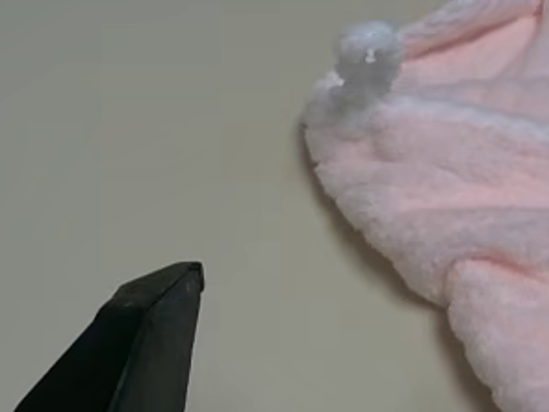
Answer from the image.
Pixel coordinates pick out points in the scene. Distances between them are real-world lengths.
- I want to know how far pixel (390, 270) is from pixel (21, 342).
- ~12.6 centimetres
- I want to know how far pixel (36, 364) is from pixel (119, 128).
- ~11.1 centimetres
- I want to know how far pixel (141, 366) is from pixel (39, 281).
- ~18.5 centimetres
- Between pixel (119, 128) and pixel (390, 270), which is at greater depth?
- pixel (119, 128)
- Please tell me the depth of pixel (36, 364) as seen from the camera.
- ~24.3 centimetres
